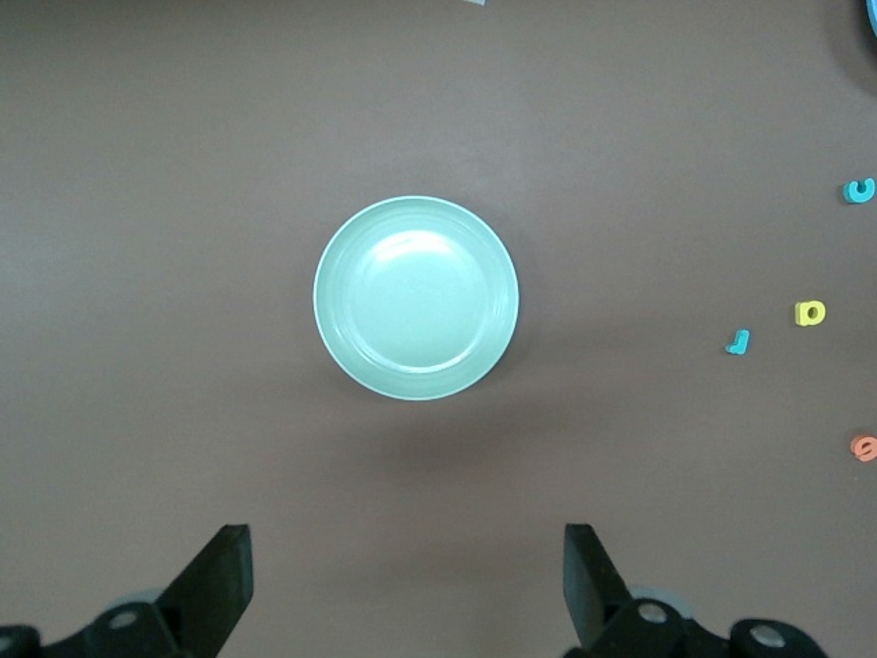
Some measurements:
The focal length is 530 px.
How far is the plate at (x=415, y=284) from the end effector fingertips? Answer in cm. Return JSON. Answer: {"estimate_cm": 37.8}
